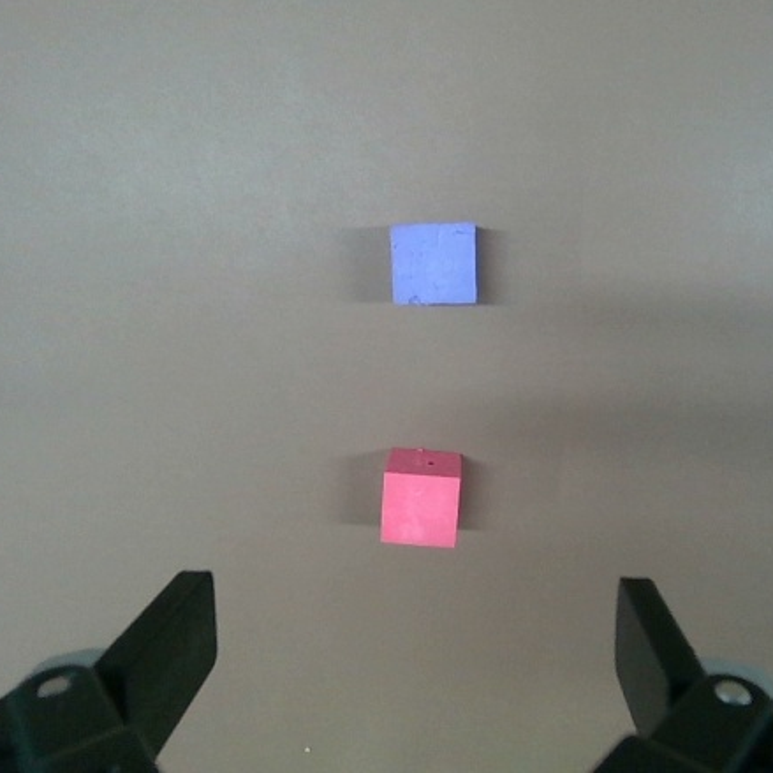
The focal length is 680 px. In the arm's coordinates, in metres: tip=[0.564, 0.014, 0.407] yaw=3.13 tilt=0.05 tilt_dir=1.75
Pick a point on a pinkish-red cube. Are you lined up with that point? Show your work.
Pinkish-red cube: at (421, 478)
Going straight down, the gripper lands at: (443, 363)
Gap right in the image ≈ -0.018 m
Gap up in the image ≈ -0.081 m
Image right, in the arm's axes = (cos(yaw), sin(yaw)) = (cos(3.13), sin(3.13)) = (-1.000, 0.012)
Image up, in the arm's axes = (-sin(yaw), cos(yaw)) = (-0.012, -1.000)
Move = gap right × image right + gap up × image up = -0.018 × (-1.000, 0.012) + (-0.081) × (-0.012, -1.000) = (0.019, 0.081) m
Target = tip + move = (0.564, 0.014) + (0.019, 0.081) = (0.583, 0.095) m
Length of the move = √(0.019² + 0.081²) = 0.083 m
Lined up (within 0.02 m)? 0.083 ≥ 0.02, so no
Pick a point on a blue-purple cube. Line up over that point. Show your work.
Blue-purple cube: at (432, 254)
Going straight down, the gripper lands at: (443, 363)
Gap right in the image ≈ -0.005 m
Gap up in the image ≈ 0.090 m
Image right, in the arm's axes = (cos(yaw), sin(yaw)) = (cos(3.13), sin(3.13)) = (-1.000, 0.012)
Image up, in the arm's axes = (-sin(yaw), cos(yaw)) = (-0.012, -1.000)
Move = gap right × image right + gap up × image up = -0.005 × (-1.000, 0.012) + 0.090 × (-0.012, -1.000) = (0.004, -0.090) m
Target = tip + move = (0.564, 0.014) + (0.004, -0.090) = (0.568, -0.076) m
Length of the move = √(0.004² + (-0.090)²) = 0.090 m
Already lined up (within 0.02 m)? 0.090 ≥ 0.02, so no
